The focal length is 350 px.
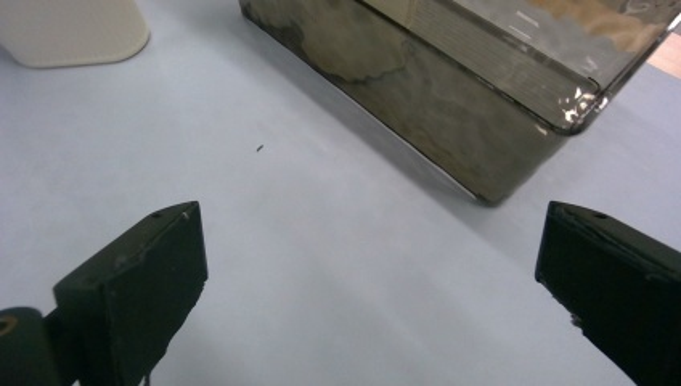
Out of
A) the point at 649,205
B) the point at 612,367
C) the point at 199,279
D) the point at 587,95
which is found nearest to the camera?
the point at 199,279

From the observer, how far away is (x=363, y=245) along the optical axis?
0.659 feet

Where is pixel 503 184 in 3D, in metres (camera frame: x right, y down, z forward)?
(0.089, -0.005, 0.190)

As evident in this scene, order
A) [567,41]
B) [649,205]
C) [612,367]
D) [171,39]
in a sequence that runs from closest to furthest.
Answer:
[612,367], [649,205], [567,41], [171,39]

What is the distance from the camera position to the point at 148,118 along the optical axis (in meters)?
0.241

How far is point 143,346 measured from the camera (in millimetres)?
65

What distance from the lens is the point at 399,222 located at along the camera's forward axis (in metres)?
0.208

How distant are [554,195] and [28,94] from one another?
14.45 inches

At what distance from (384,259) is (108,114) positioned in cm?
21.2

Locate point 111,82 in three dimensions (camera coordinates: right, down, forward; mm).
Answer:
(-168, -81, 255)

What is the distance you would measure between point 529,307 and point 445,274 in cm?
4.7

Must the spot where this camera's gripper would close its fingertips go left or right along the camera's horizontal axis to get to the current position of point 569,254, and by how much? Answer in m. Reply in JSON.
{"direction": "right", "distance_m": 0.043}

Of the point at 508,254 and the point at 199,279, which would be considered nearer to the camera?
the point at 199,279

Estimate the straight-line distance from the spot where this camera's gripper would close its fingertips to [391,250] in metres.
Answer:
0.094

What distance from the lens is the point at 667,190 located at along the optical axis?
223 mm

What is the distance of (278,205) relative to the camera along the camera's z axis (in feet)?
0.694

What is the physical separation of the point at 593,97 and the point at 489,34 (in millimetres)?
52

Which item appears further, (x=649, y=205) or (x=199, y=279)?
(x=649, y=205)

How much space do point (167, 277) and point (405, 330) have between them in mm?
139

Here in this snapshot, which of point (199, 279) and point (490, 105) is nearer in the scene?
point (199, 279)

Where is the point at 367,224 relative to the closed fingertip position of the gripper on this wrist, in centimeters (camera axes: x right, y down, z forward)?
(0.7, 1.2, 9.5)

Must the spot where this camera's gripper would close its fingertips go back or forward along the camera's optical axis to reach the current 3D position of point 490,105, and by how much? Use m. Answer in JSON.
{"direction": "forward", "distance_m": 0.049}

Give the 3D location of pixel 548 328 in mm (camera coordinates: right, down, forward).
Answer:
(110, 72, 182)

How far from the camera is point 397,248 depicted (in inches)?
7.90

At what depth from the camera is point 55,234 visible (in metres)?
0.200

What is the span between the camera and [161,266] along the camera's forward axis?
70 mm
